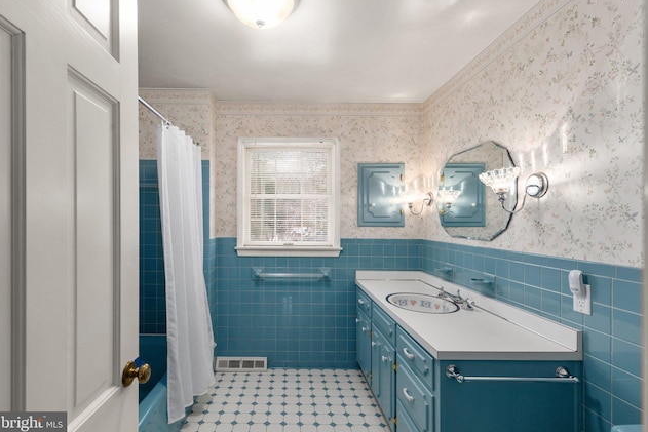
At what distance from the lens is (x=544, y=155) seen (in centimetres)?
160

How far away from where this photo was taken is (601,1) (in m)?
1.32

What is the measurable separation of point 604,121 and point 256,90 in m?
2.33

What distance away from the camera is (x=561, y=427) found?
1.37 metres

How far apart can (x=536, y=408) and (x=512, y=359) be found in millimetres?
215

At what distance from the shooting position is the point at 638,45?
3.83 ft

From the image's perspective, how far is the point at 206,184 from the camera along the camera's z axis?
9.17 ft

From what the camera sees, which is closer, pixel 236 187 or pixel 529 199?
pixel 529 199

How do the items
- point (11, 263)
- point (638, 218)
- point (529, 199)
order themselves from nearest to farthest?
point (11, 263), point (638, 218), point (529, 199)

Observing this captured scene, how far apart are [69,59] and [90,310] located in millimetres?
516

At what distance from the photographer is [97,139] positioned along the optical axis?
74 cm

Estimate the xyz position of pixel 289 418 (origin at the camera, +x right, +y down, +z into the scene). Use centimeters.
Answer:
(-24, 140, 226)

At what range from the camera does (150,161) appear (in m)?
2.75

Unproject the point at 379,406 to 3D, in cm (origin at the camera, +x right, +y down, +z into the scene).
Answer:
(41, 140, 239)

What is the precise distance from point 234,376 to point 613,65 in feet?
10.4

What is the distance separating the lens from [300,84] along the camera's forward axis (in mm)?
2637

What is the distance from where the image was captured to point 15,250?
20.3 inches

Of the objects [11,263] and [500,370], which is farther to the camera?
[500,370]

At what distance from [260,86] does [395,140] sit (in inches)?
51.2

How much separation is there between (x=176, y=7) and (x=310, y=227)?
6.43ft

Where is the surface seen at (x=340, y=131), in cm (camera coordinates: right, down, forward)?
(15, -79, 305)

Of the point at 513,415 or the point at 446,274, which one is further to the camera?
the point at 446,274

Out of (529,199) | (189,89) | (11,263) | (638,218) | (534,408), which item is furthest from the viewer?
(189,89)
